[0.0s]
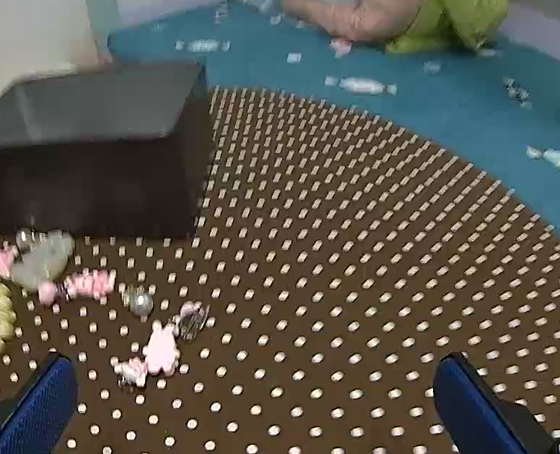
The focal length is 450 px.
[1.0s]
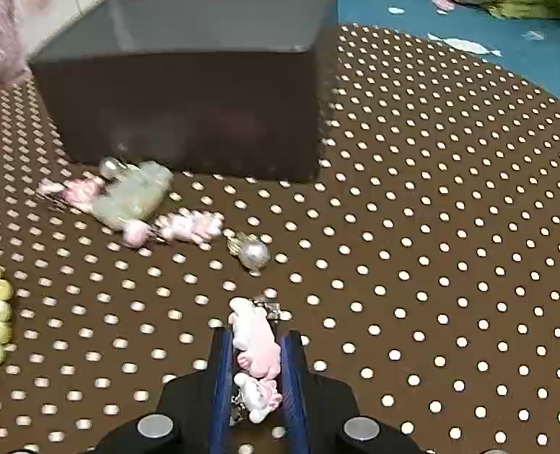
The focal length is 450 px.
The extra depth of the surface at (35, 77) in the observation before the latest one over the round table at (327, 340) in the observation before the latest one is 74 mm.
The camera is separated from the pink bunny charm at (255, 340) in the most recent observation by 121 mm.
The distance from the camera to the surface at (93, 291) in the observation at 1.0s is 173 mm.
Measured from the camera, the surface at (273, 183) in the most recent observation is 209 mm away.
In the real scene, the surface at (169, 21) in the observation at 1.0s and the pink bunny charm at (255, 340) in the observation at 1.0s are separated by 214 mm, point to point.
